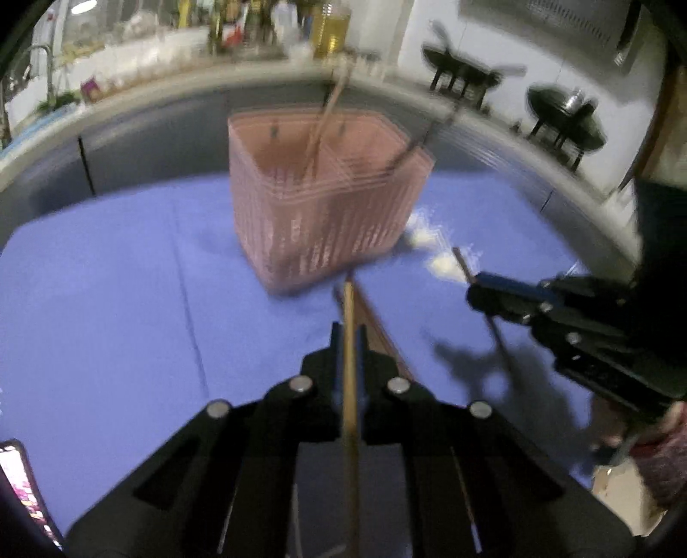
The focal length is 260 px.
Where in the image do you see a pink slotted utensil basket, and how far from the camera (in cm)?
[326, 201], 16.4 cm

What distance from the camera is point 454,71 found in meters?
0.592

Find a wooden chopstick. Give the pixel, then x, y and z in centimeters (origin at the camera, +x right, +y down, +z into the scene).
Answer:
[350, 386], at (0.1, 3.9, 8.4)

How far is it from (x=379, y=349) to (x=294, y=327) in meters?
0.069

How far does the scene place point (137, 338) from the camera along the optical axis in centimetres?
15.5

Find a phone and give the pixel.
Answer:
[25,489]

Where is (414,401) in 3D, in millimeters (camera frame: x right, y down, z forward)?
(20, 40, 72)

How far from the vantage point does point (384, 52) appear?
0.882 metres

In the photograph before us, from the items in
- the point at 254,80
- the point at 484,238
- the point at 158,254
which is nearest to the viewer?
the point at 158,254

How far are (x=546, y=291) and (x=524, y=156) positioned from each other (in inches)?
22.48

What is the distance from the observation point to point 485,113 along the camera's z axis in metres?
0.614

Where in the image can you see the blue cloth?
[107,300]

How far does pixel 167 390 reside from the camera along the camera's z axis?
141mm

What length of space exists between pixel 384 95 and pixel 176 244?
69.8 cm

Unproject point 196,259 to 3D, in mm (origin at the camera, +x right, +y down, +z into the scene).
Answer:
(-141, -12, 219)

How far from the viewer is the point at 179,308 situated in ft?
0.604

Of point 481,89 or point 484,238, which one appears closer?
point 484,238

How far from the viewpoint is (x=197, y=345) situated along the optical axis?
170 millimetres

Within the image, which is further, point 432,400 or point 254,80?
point 254,80

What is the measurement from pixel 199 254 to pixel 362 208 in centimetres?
15.7

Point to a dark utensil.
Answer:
(423, 140)

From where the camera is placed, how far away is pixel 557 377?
0.223 metres
